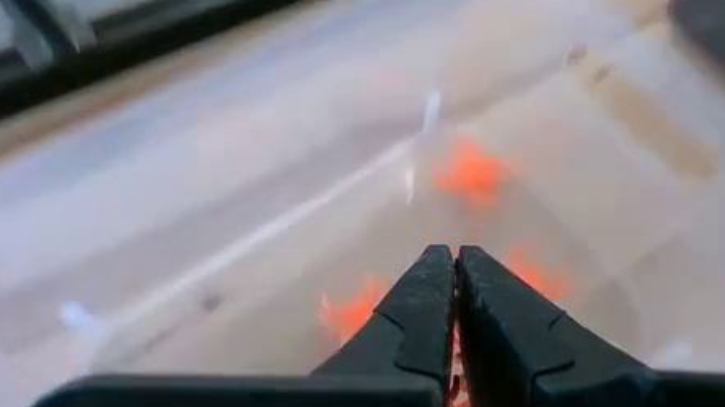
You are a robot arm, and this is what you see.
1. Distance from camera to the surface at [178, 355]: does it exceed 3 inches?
Yes
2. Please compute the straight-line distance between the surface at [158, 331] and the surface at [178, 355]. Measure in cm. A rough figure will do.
About 1 centimetre, straight-line.
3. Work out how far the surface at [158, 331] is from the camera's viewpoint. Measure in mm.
The camera is 190 millimetres from the surface at [158, 331].
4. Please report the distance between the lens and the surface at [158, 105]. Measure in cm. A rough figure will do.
Estimated at 23 centimetres.
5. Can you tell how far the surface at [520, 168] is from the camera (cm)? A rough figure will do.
It's 22 centimetres away.
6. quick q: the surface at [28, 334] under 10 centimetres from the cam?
No
